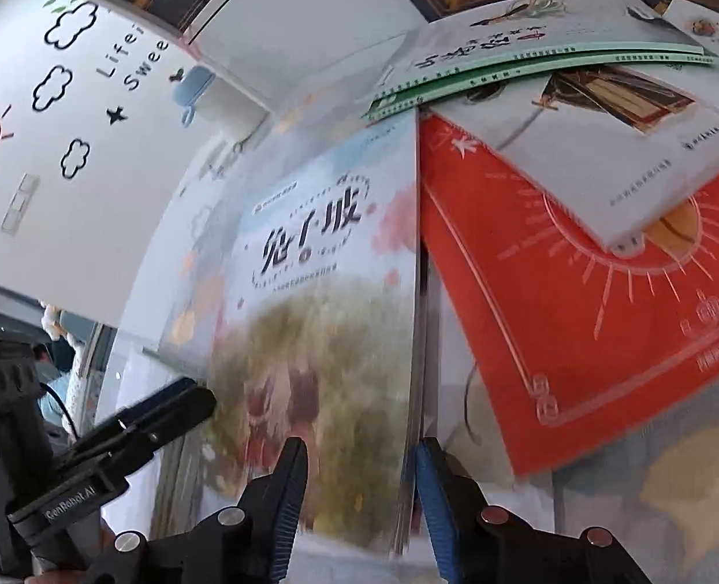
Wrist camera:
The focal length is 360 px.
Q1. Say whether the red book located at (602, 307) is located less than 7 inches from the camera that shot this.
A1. Yes.

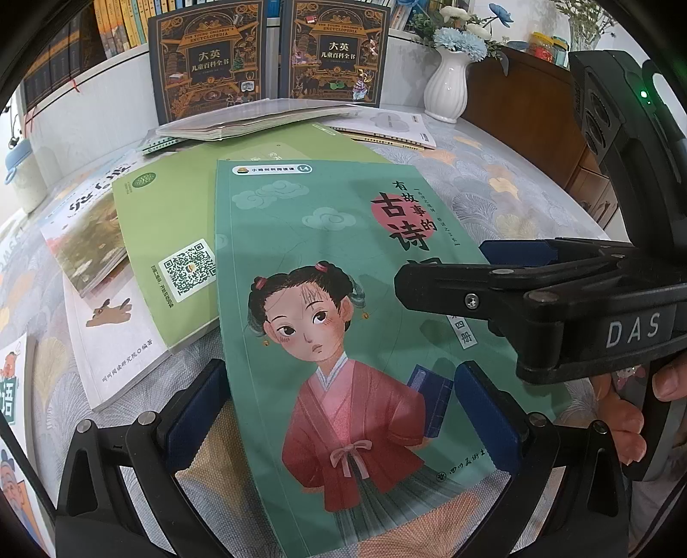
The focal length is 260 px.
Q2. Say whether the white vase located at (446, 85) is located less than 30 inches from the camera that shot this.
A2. Yes.

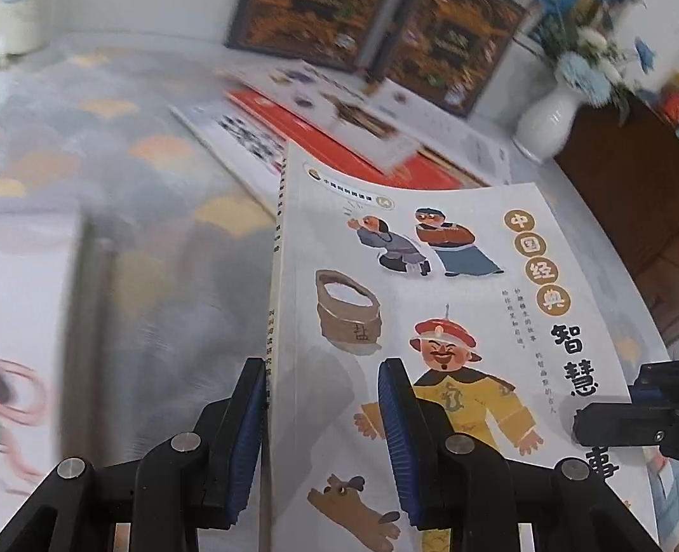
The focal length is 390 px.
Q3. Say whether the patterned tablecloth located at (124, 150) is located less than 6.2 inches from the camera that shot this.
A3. No.

